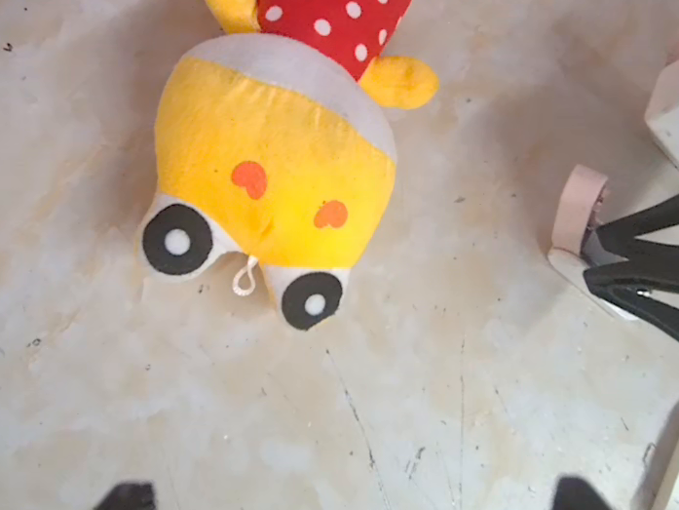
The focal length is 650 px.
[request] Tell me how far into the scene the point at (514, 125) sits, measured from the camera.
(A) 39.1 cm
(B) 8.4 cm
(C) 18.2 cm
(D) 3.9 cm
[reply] A
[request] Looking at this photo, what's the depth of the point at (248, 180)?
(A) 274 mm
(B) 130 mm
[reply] A
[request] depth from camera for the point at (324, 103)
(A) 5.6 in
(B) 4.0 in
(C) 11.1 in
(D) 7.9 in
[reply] C
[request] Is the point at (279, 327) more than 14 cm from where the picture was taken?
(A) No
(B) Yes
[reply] B
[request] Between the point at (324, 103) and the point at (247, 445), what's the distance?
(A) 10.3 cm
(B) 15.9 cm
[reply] B
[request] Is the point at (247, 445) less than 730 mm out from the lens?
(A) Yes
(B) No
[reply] A
